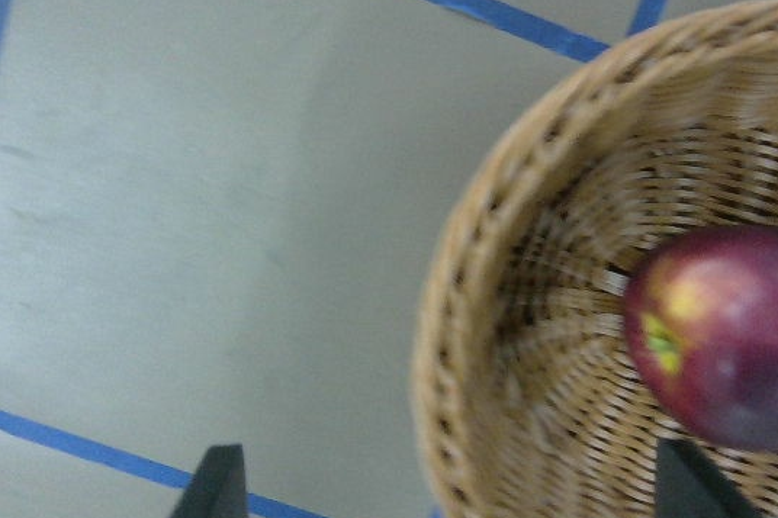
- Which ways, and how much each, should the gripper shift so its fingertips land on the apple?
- Right: 9.5 cm, up: 2.1 cm, forward: 5.3 cm
